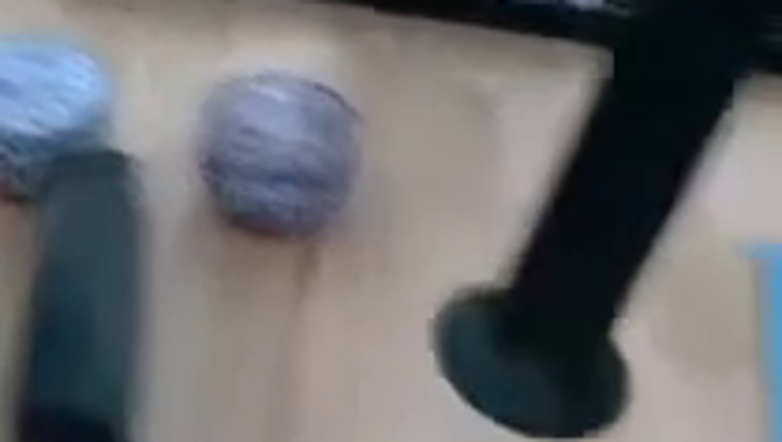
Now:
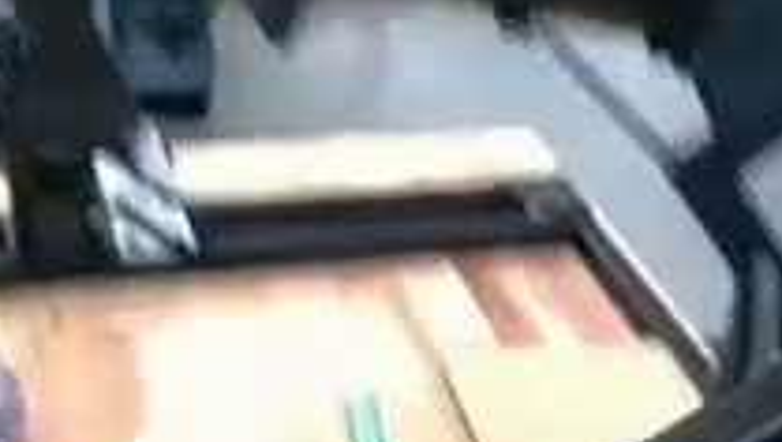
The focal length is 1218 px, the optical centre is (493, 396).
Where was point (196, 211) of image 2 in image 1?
out of view
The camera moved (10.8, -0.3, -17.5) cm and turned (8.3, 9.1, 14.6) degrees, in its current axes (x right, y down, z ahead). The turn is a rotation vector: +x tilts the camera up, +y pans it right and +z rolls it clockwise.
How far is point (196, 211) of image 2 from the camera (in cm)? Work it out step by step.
Same point in image 1: out of view, so can't triangulate
Depth by eye ≈ 82.5 cm
